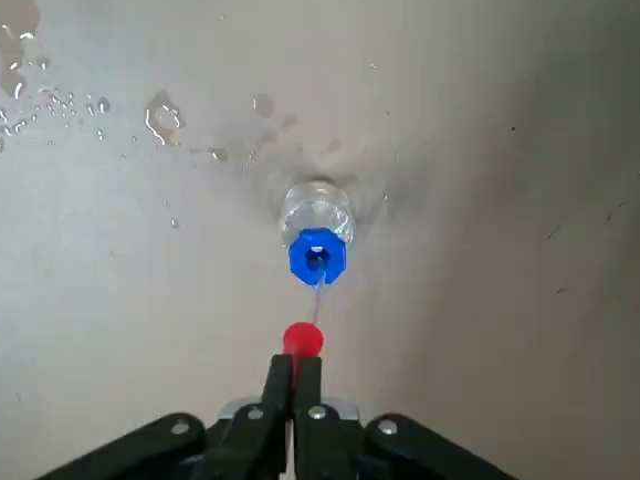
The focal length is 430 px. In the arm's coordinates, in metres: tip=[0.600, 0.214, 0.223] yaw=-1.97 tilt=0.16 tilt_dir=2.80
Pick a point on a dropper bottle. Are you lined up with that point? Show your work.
Dropper bottle: pixel (315, 230)
Going straight down, the gripper lands at: (306, 266)
Offset right in the image: about 0.006 m
Offset up in the image: about 0.021 m
Image right, in the arm's axes = (cos(yaw), sin(yaw)) = (cos(-1.97), sin(-1.97)) = (-0.389, -0.921)
Image up, in the arm's axes = (-sin(yaw), cos(yaw)) = (0.921, -0.389)
Move = offset right * image right + offset up * image up = 0.006 * (-0.389, -0.921) + 0.021 * (0.921, -0.389) = (0.017, -0.014) m
Target = tip + move = (0.600, 0.214) + (0.017, -0.014) = (0.617, 0.200) m
Distance to move = sqrt(0.017^2 + (-0.014)^2) = 0.022 m
Lined up (within 0.02 m)? 0.022 >= 0.02, so no
